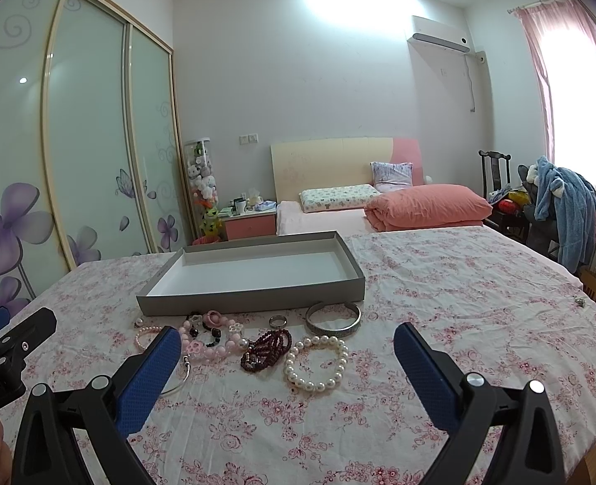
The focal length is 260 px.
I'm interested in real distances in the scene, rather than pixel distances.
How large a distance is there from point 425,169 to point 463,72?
1.424 metres

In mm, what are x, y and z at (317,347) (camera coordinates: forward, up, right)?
(257, -111, 22)

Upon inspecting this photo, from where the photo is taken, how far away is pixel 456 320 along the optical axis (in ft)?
0.843

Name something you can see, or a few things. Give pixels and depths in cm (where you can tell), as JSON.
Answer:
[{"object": "pink pearl bracelet", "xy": [144, 337]}, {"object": "shallow grey box", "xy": [246, 301], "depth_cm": 31.8}, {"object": "white pearl bracelet", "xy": [316, 364]}, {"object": "wide silver bangle", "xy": [333, 319]}, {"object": "dark red bead bracelet", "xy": [265, 351]}, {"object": "small ring", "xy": [279, 321]}]

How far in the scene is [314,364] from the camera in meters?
0.231

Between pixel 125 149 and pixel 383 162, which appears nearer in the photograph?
pixel 125 149

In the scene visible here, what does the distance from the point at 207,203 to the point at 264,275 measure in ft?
6.562

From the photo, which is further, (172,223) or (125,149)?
(172,223)

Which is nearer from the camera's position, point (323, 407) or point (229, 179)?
point (323, 407)

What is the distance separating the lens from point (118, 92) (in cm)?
116.3

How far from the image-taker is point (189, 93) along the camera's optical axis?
6.684 ft

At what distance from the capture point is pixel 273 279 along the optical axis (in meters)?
0.409

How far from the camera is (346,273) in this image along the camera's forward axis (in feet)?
1.315

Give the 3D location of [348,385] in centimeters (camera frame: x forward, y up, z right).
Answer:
(20.2, -12.8, 4.7)

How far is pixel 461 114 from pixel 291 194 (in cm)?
218.1

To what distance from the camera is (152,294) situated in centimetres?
35.9

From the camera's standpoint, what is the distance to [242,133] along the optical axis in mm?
2216

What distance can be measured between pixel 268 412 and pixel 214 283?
27.0 centimetres
